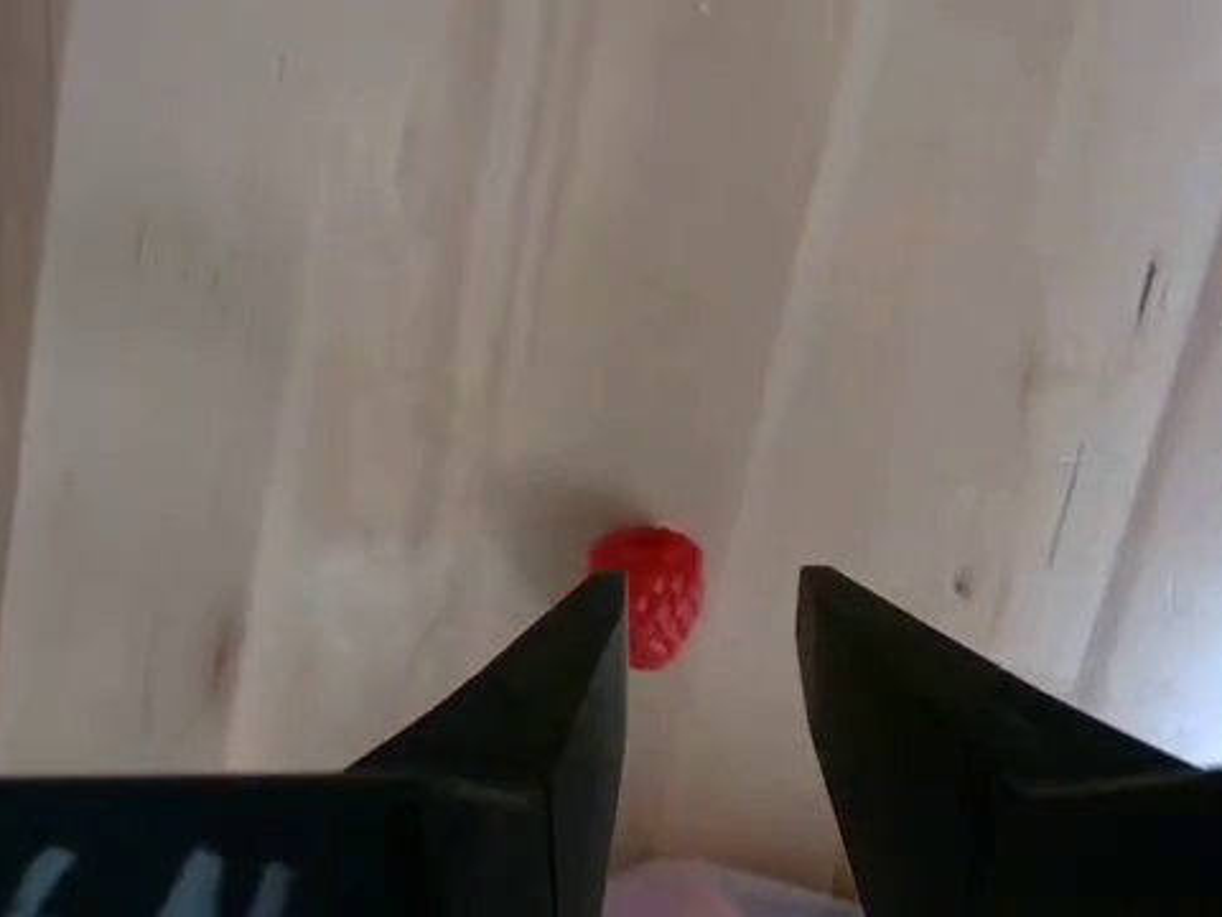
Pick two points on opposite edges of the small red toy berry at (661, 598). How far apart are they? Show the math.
Real size ≈ 2.6 cm
Edges: (627, 525), (684, 647)
Size in pixels = √((684 − 627)² + (647 − 525)²) = 135 px
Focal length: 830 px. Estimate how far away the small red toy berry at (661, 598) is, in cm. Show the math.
Distance = focal length × real size / size in pixels = 830 × 2.6 / 135 = 16.0 cm
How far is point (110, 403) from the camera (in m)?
0.152
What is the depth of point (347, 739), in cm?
17.0
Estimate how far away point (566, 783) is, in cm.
6.3
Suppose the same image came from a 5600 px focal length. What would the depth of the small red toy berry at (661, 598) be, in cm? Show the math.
Distance = focal length × real size / size in pixels = 5600 × 2.6 / 135 = 107.9 cm
